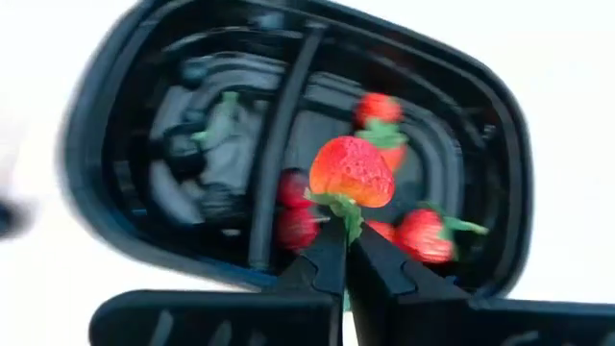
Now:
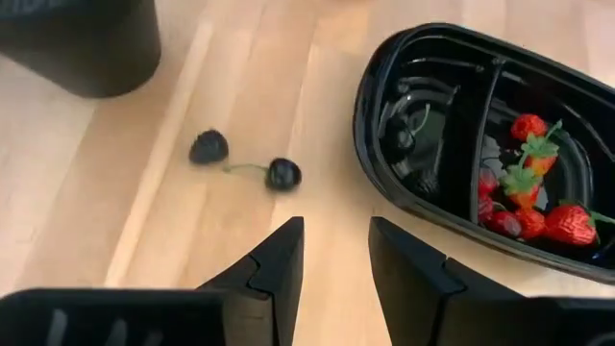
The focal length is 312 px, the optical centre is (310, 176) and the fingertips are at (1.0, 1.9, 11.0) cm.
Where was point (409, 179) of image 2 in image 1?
[197, 199]
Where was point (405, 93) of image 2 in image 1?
[201, 79]
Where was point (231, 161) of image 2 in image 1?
out of view
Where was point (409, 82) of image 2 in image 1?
[205, 62]
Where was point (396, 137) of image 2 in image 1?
[170, 144]
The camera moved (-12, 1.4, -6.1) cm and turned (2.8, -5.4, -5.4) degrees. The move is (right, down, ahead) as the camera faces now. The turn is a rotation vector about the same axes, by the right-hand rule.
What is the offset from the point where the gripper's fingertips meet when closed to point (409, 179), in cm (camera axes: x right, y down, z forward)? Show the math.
Same point in image 1: (197, 199)
Lens distortion: small
Without the rotation = (197, 199) rotated by (-2.8, 5.4, 5.4) degrees = (227, 204)
Shift in x = 227 − 409 = -182 px
Pixels from centre = 227 − 310 = -83 px
Depth = (focal length × move right − pixels from centre × move ahead) / shift = (312 × (-12) − (-83) × (-6.1)) / (-182) = (-3744 − 506.3) / (-182) = -4250.3 / (-182) = 23.4 cm
Right of the camera = (x − centre x) × depth / focal length = (409 − 310) × 23.4 / 312 = 7.4 cm
Down from the camera = (y − centre y) × depth / focal length = (179 − 176) × 23.4 / 312 = 0.2 cm
From the fingertips = (right, down, depth) − fingertips = (7.4, 0.2, 23.4) − (1.0, 1.9, 11.0) = (6.4, -1.7, 12.4) cm
Would closing now pinch that exact spot? no
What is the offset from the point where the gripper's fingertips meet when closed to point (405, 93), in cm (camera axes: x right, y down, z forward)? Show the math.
Same point in image 1: (201, 79)
Lens distortion: small
Without the rotation = (201, 79) rotated by (-2.8, 5.4, 5.4) degrees = (243, 90)
Shift in x = 243 − 405 = -162 px
Pixels from centre = 243 − 310 = -67 px
Depth = (focal length × move right − pixels from centre × move ahead) / shift = (312 × (-12) − (-67) × (-6.1)) / (-162) = (-3744 − 408.7) / (-162) = -4152.7 / (-162) = 25.6 cm
Right of the camera = (x − centre x) × depth / focal length = (405 − 310) × 25.6 / 312 = 7.8 cm
Down from the camera = (y − centre y) × depth / focal length = (93 − 176) × 25.6 / 312 = -6.8 cm
From the fingertips = (right, down, depth) − fingertips = (7.8, -6.8, 25.6) − (1.0, 1.9, 11.0) = (6.8, -8.7, 14.6) cm
Would closing now pinch that exact spot? no
